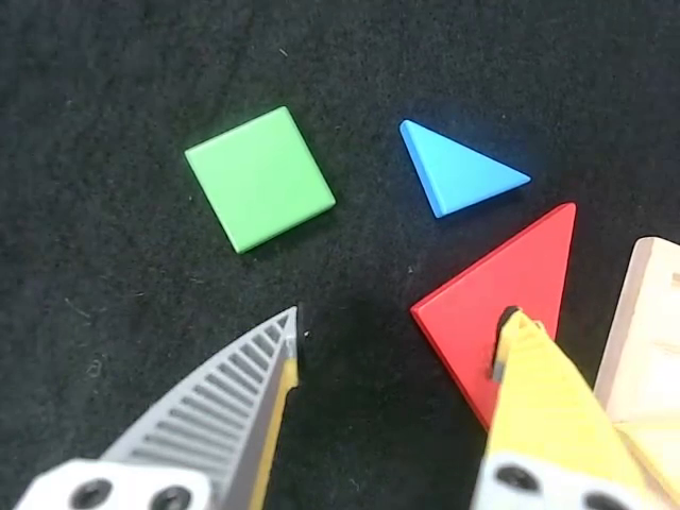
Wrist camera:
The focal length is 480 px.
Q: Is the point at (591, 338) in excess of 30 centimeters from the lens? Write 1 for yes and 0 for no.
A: 0
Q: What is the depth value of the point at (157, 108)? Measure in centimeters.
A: Depth: 15.7 centimeters.
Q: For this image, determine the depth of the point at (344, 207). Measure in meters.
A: 0.163 meters, roughly.
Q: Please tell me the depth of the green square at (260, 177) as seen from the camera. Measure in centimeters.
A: Somewhere near 15.0 centimeters.
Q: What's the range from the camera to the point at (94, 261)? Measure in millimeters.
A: Roughly 151 millimeters.
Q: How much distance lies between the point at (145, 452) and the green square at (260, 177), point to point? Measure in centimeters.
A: roughly 8.8 centimeters
